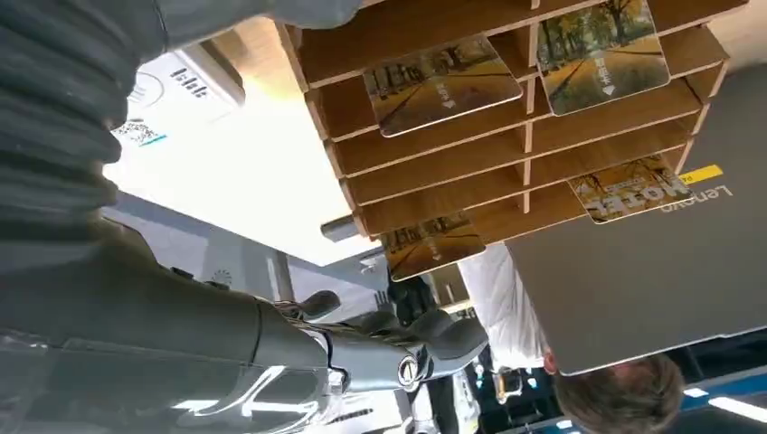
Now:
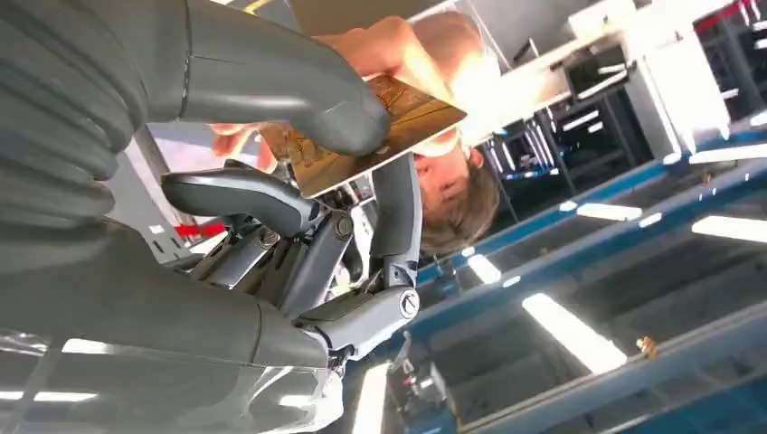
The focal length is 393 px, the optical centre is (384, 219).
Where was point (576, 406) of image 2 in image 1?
out of view
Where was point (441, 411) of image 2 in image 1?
out of view
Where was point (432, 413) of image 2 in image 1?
out of view
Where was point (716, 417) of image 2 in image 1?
out of view
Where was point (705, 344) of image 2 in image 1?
out of view
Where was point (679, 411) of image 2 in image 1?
out of view
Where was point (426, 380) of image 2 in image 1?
out of view
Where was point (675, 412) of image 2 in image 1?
out of view
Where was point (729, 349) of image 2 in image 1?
out of view
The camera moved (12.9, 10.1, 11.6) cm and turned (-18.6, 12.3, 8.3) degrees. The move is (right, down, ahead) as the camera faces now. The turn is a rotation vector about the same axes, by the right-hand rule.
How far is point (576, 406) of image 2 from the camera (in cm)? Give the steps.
Same point in image 1: out of view, so can't triangulate
Depth ≈ 212.7 cm
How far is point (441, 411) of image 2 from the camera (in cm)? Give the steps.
Same point in image 1: out of view, so can't triangulate
Depth ≈ 206.0 cm
